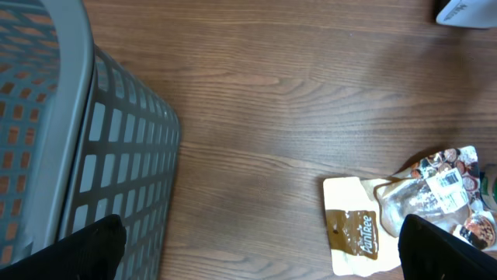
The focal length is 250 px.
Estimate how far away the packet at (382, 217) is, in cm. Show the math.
Physical size ≈ 19.9 cm
Edge pixels: (328, 229), (480, 197)
Size in pixels = √((480 − 328)² + (229 − 197)²) = 155 px
Distance = focal length × physical size ÷ size in pixels = 250 × 19.9 ÷ 155 = 32.1 cm
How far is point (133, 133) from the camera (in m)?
0.23
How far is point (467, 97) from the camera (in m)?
0.37
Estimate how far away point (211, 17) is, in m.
0.42
